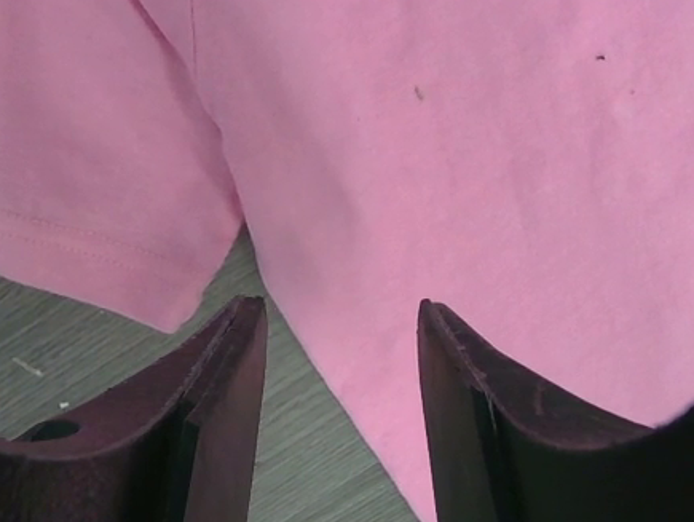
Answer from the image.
Input: What is the depth value of the spot at pixel (x=377, y=208)?
(1) 33.2 centimeters (2) 12.4 centimeters (3) 20.3 centimeters (4) 7.6 centimeters
Output: 3
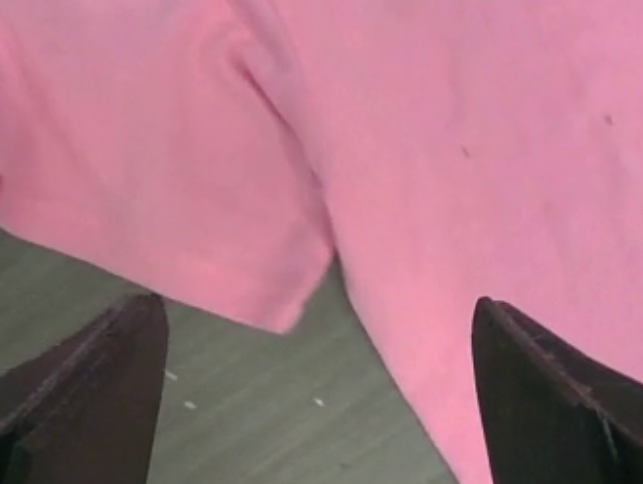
Input: What is the depth value of the spot at pixel (x=164, y=406)?
(1) 19.1 centimeters (2) 58.6 centimeters (3) 33.5 centimeters (4) 10.9 centimeters
Output: 3
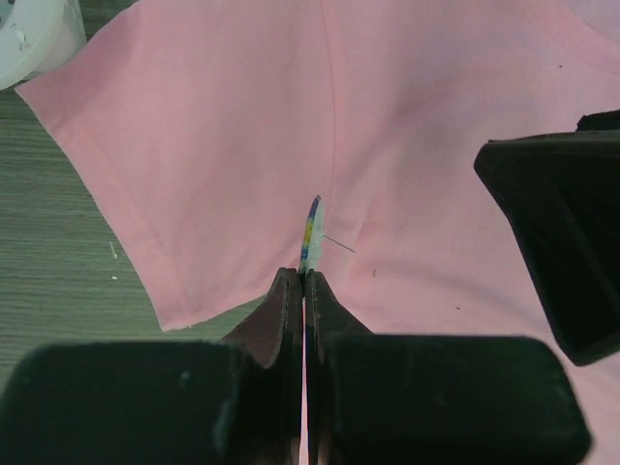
Input: What is the depth value of the spot at pixel (x=404, y=156)?
(1) 13.6 centimeters (2) 23.9 centimeters
Output: 2
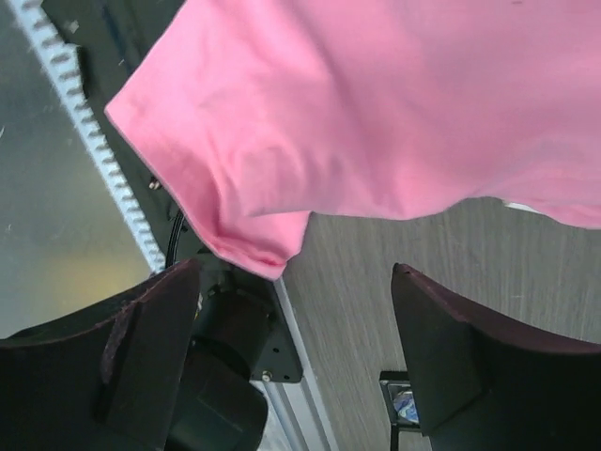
Input: What is the depth value of the spot at pixel (x=314, y=388)?
(1) 38.7 centimeters (2) 27.1 centimeters
Output: 1
